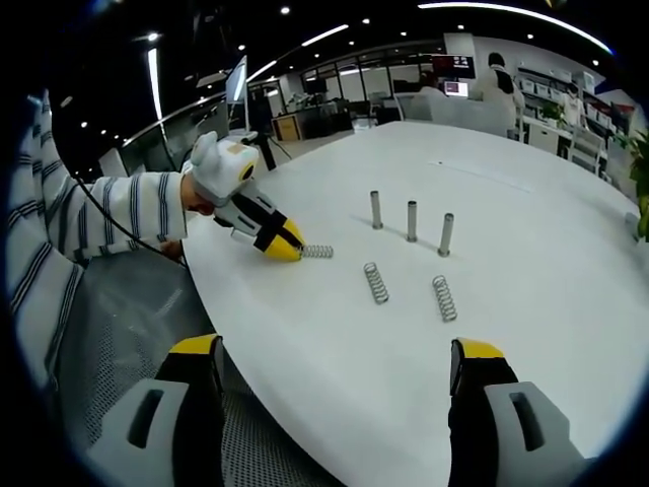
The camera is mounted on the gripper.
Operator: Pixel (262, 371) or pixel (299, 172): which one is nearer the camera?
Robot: pixel (262, 371)
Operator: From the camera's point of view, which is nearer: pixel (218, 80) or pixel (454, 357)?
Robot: pixel (454, 357)
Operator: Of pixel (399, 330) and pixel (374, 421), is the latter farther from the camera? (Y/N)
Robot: N
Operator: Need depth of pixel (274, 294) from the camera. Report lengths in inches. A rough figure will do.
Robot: 10
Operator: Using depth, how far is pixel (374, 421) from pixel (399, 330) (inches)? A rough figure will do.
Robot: 4
